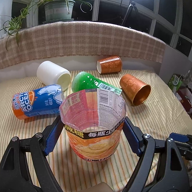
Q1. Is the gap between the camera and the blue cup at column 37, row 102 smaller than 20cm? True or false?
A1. True

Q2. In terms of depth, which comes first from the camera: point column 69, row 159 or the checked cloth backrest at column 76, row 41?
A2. Point column 69, row 159.

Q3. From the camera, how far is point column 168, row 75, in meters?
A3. 0.540m.

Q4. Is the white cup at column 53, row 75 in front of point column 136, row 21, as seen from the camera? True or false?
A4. True

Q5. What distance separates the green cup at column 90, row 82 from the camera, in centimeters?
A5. I'd say 20.6cm.

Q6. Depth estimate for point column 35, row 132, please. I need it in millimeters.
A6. Point column 35, row 132 sits about 159mm away.

